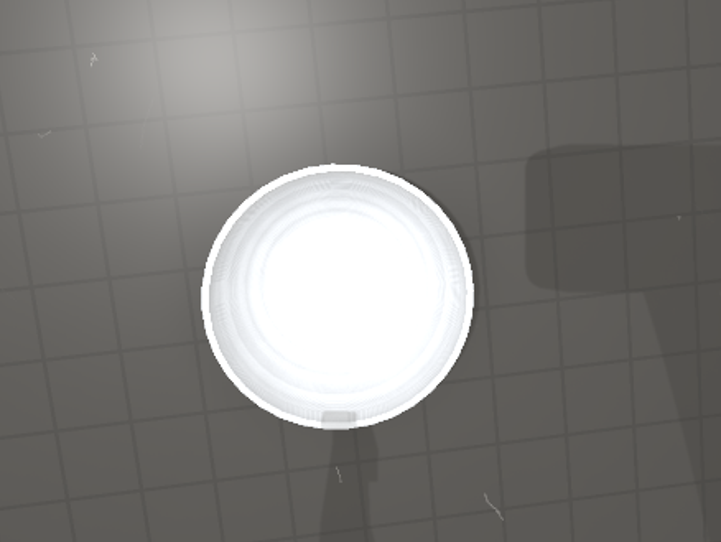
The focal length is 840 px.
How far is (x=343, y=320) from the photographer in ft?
1.380

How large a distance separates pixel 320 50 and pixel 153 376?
0.181 meters

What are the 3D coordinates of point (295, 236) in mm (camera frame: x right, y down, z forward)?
(-32, -17, 410)

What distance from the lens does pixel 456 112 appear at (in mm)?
407

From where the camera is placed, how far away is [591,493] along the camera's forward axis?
45.3cm

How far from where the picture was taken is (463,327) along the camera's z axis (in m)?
0.389

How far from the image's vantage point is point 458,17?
0.397m

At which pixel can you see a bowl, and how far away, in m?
(338, 297), 0.418 m

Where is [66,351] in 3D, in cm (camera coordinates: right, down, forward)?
(-14.4, 3.9, 41.9)

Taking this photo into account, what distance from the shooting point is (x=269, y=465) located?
0.438 m

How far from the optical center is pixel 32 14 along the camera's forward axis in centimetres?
38.6

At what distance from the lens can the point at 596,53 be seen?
0.405 m
